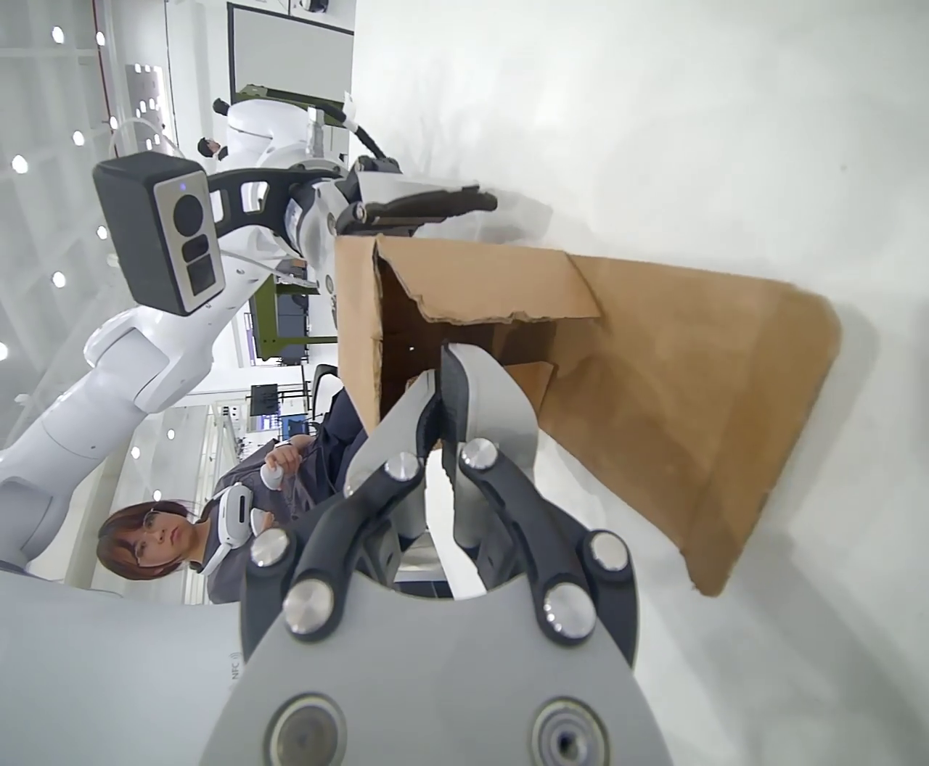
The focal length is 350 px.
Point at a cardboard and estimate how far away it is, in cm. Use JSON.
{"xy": [685, 381], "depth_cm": 9.7}
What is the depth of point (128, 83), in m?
4.549
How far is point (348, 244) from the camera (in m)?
0.141
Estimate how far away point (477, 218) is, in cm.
20.1
